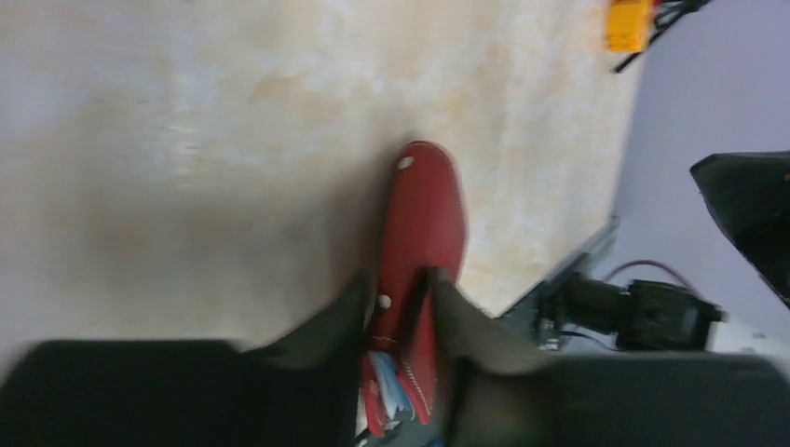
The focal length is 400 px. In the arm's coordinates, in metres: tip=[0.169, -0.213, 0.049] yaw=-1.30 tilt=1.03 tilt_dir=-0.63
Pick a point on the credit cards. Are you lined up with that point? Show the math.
Credit cards: at (387, 389)
Where the gripper would land if it went straight down: (330, 252)
Offset right in the image ≈ -0.026 m (measured in the arm's xy plane; from this camera angle, the point appears right of the landing spot)
Offset up in the image ≈ -0.027 m
Image right, in the arm's axes = (cos(yaw), sin(yaw)) = (cos(-1.30), sin(-1.30)) = (0.267, -0.964)
Image up, in the arm's axes = (-sin(yaw), cos(yaw)) = (0.964, 0.267)
Move = offset right × image right + offset up × image up = -0.026 × (0.267, -0.964) + (-0.027) × (0.964, 0.267) = (-0.033, 0.018) m
Target = tip + move = (0.169, -0.213) + (-0.033, 0.018) = (0.136, -0.195) m
Distance to move = √((-0.033)² + 0.018²) = 0.038 m
Lined up (within 0.02 m)? 0.038 ≥ 0.02, so no
